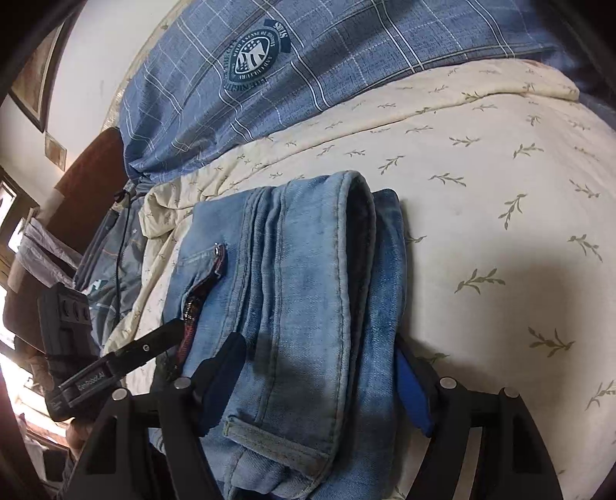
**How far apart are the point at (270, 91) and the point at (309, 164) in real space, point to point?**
0.197 m.

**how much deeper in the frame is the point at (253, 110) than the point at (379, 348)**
0.239 m.

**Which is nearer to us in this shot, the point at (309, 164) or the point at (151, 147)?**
The point at (309, 164).

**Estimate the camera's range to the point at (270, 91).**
0.307 m.

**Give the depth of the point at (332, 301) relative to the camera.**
0.104 m.

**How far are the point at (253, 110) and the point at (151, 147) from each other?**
0.369 m.

